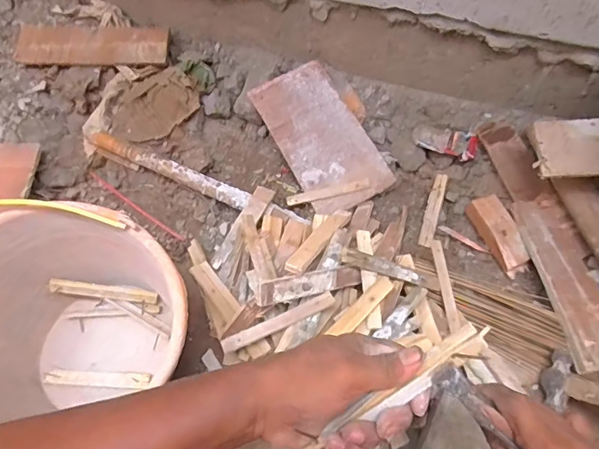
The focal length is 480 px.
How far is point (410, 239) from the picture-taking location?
875 millimetres

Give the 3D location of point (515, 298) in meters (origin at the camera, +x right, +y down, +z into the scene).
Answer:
(0.374, 0.128, 0.810)

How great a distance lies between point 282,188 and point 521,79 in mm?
509

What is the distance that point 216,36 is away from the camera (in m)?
1.071

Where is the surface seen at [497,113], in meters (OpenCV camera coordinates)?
(0.413, -0.232, 0.974)

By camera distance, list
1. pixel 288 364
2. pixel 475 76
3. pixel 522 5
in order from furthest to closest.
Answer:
pixel 475 76, pixel 522 5, pixel 288 364

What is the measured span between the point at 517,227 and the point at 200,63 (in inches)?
29.23

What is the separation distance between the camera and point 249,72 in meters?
1.042

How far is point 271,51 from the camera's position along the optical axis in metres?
1.055

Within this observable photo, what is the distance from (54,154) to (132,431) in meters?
0.824

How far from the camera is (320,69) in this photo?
0.981 metres

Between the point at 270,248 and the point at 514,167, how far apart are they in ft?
1.689

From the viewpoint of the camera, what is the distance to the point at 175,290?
0.584 m

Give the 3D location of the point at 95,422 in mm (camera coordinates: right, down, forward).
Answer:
(-124, 121, 294)

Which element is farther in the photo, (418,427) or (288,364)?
(418,427)

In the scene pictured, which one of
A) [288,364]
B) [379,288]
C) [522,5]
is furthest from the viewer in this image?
[522,5]

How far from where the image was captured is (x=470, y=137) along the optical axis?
95.8 cm

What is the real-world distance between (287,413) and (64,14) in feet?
3.854

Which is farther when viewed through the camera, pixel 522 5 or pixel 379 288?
pixel 522 5

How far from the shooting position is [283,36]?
3.325ft

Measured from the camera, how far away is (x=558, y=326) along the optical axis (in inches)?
29.79

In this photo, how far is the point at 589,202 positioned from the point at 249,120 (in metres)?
0.674

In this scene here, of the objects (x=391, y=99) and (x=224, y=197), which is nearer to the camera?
(x=224, y=197)
